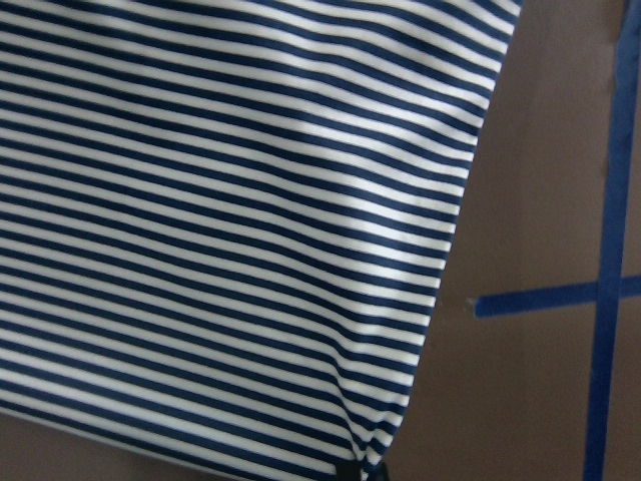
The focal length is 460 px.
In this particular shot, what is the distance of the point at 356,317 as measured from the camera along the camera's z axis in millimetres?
184

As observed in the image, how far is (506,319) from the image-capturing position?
0.660 ft

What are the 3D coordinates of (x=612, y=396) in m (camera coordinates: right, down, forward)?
(0.135, 0.073, 0.214)

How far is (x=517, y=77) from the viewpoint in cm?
18.4

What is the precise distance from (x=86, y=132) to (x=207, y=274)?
0.076 metres

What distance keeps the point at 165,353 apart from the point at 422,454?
0.124 m

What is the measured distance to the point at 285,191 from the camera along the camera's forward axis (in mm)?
187

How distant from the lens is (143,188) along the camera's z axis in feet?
0.619

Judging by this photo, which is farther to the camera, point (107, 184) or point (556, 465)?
point (556, 465)

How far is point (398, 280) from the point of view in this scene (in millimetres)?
186

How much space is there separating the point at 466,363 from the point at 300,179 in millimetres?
108

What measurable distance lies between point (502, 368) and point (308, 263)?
0.328 feet

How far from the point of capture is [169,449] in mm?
193

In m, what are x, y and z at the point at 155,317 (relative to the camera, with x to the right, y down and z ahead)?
(-0.069, 0.032, 0.192)

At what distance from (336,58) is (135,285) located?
0.404 ft

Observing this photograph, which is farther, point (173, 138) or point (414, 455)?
point (414, 455)

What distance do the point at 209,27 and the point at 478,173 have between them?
12.3 cm

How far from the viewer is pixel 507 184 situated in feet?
0.623

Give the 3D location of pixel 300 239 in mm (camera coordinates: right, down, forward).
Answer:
(-8, 0, 187)

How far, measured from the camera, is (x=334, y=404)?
19.1 cm

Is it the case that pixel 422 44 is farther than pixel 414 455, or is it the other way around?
pixel 414 455
